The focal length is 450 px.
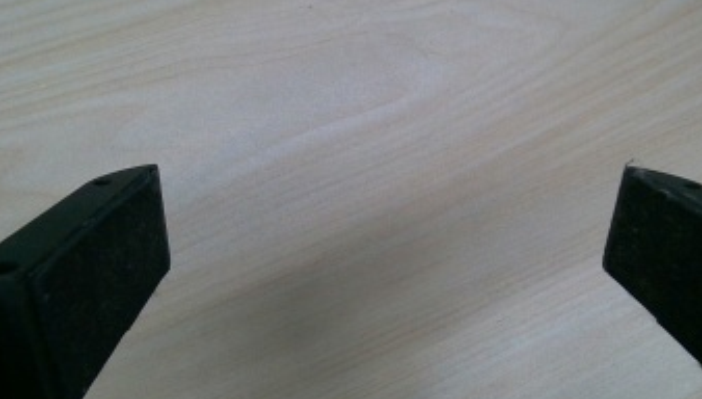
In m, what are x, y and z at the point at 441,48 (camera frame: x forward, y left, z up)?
(0.159, -0.032, 0.054)

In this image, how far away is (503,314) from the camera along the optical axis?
0.462 feet

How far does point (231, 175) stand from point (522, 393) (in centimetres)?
11.1

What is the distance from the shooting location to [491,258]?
14.4 cm

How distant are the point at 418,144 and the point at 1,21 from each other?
0.15m

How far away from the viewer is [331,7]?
0.16 m

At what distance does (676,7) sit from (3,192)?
247 mm

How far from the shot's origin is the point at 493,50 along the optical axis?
160 mm

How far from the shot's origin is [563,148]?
0.504ft

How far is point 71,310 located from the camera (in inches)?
2.57

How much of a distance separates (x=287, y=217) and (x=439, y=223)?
0.05 m

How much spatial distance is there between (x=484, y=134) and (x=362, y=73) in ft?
0.15

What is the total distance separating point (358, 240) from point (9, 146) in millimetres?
115

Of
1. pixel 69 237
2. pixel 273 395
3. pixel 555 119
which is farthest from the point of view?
pixel 555 119

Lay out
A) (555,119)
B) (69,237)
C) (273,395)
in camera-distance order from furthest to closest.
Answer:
(555,119), (273,395), (69,237)

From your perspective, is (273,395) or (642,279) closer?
(642,279)

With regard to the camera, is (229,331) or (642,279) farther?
(229,331)

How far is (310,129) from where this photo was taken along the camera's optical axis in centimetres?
14.9

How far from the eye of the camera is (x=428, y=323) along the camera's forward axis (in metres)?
0.14

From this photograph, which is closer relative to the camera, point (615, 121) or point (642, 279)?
point (642, 279)

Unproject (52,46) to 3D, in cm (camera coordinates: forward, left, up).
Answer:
(14.9, 10.1, 5.2)

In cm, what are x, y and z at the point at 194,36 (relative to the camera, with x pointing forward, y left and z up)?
(15.3, 5.4, 5.7)

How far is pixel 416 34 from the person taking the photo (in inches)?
6.28
